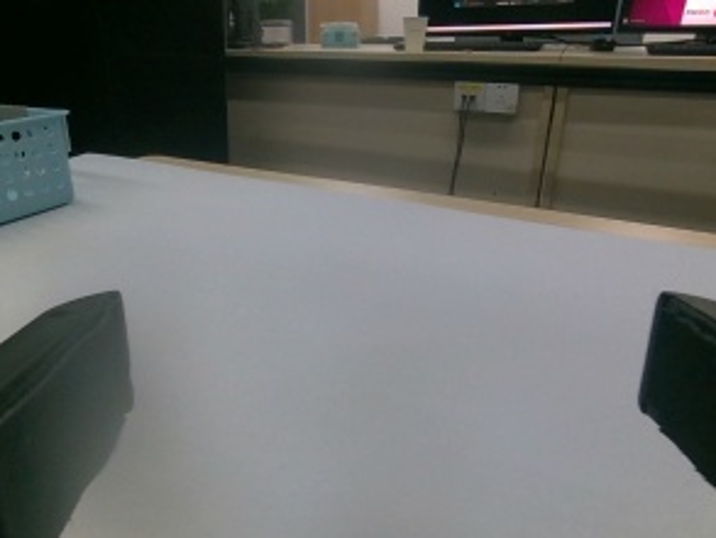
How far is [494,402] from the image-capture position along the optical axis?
24.0 centimetres

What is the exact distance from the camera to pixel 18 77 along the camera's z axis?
1026 millimetres

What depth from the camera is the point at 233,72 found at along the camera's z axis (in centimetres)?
170.5

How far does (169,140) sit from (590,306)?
49.64 inches

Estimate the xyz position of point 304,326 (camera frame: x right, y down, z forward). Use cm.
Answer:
(-3.0, 3.2, 29.8)

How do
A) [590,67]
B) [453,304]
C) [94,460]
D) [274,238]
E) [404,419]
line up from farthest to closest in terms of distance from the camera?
1. [590,67]
2. [274,238]
3. [453,304]
4. [404,419]
5. [94,460]

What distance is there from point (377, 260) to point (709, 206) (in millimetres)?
1307

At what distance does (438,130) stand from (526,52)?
0.978ft

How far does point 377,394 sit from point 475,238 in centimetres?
20.5

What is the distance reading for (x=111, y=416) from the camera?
0.078 meters

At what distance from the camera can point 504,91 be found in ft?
4.586

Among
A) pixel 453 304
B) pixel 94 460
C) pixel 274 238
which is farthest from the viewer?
pixel 274 238

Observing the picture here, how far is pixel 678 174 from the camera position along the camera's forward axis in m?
1.347

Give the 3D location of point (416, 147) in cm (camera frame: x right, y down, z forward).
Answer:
(17.0, -35.4, 156.8)

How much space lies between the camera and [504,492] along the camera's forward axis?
195 mm

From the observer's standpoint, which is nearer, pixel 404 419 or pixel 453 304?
pixel 404 419

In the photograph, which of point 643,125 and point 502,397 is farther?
point 643,125

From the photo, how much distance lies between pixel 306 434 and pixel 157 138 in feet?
4.160

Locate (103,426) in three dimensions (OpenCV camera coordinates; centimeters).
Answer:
(-3.7, 2.3, 7.6)

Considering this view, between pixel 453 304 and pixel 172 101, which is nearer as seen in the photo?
pixel 453 304

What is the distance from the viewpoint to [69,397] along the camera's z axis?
2.62 inches

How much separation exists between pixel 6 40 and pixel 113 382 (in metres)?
1.209

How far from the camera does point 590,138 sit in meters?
1.392
